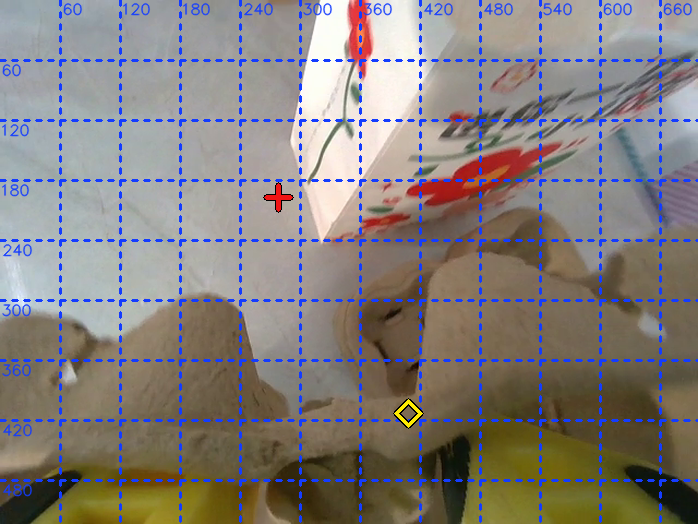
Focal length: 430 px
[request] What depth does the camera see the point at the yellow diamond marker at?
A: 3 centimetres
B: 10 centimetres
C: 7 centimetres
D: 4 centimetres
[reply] C: 7 centimetres
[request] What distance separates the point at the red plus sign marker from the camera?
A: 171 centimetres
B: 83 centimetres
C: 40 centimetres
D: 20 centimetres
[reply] C: 40 centimetres
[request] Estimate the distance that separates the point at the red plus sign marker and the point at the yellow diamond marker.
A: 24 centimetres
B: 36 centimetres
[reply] B: 36 centimetres
